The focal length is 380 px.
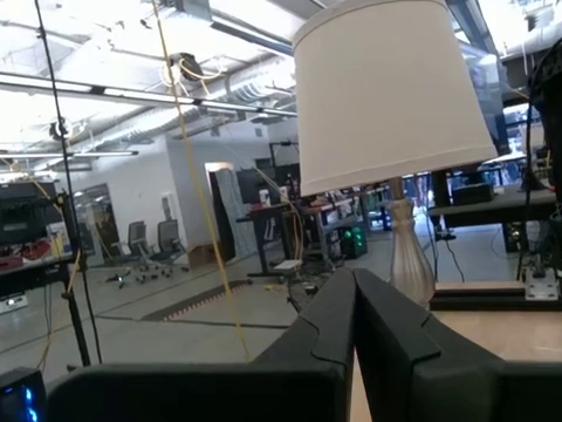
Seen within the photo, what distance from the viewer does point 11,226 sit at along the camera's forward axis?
7.860 feet

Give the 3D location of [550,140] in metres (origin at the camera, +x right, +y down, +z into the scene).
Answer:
(0.448, -0.118, 0.592)

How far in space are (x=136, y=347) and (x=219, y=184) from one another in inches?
101.38

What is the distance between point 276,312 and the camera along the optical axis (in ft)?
12.29

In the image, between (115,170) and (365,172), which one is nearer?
(365,172)

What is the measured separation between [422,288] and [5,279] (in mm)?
2715

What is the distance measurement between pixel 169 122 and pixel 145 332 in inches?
125.02

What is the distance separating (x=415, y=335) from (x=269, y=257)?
540.1 centimetres

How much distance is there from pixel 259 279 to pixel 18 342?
8.655ft

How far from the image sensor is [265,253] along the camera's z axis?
207.53 inches

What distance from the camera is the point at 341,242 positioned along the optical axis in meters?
5.14

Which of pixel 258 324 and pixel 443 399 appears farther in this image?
pixel 258 324

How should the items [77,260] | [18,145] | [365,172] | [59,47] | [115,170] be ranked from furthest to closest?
[115,170] → [18,145] → [59,47] → [77,260] → [365,172]

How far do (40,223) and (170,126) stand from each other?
374.4cm

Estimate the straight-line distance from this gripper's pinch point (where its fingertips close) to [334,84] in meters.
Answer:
0.36

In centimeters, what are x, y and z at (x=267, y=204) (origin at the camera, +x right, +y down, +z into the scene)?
(-17.1, -8.5, 514.6)

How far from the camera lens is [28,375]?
2033 mm

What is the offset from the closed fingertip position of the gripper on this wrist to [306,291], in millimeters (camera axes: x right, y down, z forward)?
(182, 608, 2854)

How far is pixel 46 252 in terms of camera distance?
252.3cm

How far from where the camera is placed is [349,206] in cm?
541.0

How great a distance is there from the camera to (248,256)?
18.438 ft

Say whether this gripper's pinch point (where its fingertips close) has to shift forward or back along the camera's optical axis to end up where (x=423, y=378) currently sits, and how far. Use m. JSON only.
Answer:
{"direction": "back", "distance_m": 0.055}

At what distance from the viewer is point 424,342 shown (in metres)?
0.06

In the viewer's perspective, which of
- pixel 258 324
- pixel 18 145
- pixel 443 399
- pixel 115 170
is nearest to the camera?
pixel 443 399

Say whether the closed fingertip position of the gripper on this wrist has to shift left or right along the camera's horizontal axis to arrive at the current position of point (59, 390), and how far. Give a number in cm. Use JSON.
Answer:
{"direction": "left", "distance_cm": 4.0}

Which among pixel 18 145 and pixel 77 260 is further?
pixel 18 145

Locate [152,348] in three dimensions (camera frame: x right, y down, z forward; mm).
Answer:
(-1135, 1227, 3457)
